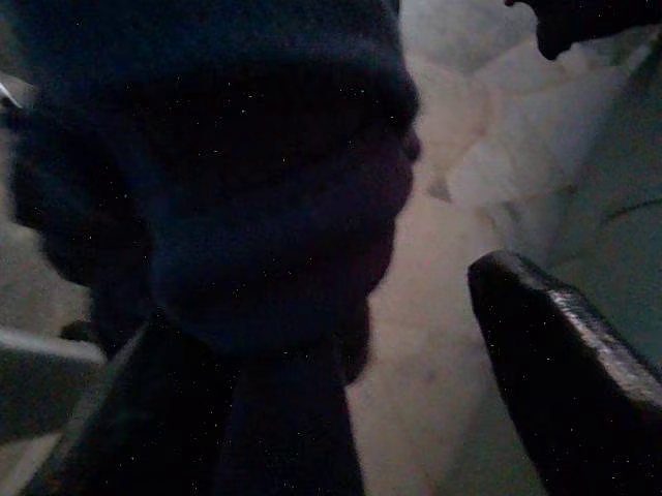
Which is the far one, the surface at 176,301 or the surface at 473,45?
Between the surface at 473,45 and the surface at 176,301, the one that lies farther from the camera is the surface at 473,45.
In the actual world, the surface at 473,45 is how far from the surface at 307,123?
The Euclidean distance from the surface at 473,45 to the surface at 307,123 measures 37 in.
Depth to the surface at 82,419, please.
The surface at 82,419 has a depth from the camera of 2 in.
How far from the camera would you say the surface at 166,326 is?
From where the picture was taken, the surface at 166,326 is about 3 in away.
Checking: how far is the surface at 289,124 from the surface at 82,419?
distance from the surface at 289,124 to the surface at 82,419 is roughly 2 in
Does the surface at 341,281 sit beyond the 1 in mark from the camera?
Yep.
